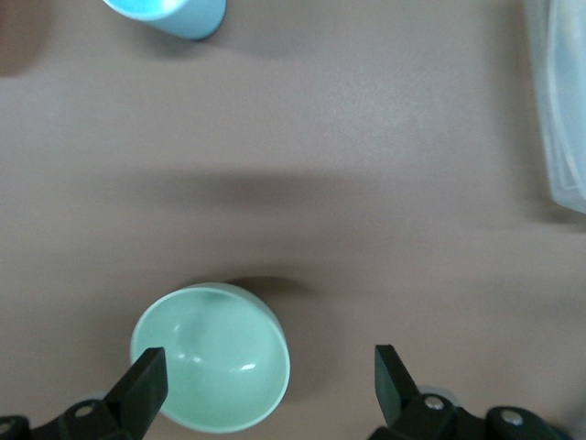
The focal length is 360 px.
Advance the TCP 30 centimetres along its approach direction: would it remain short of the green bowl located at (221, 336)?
No
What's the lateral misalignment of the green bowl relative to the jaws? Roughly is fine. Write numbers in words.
Six centimetres to the left
